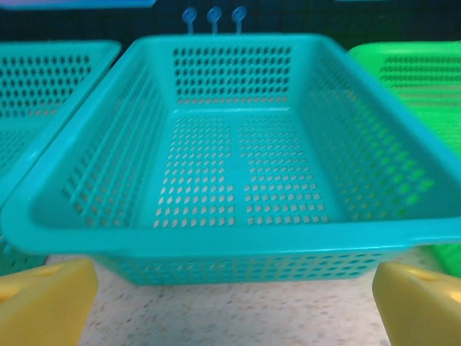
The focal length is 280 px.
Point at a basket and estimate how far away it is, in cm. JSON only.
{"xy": [226, 158], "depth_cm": 34.1}
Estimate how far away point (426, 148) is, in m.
0.184
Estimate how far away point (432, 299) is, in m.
0.067
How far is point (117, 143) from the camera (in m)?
0.252
